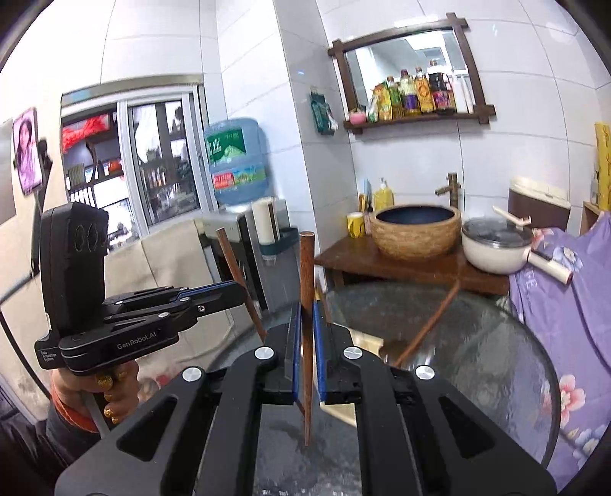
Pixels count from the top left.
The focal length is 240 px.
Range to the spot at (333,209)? ~112.8 centimeters
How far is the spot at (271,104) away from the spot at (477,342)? ~115.8 centimeters
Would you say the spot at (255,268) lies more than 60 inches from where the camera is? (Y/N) N
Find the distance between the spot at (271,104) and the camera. ~93.4 centimeters
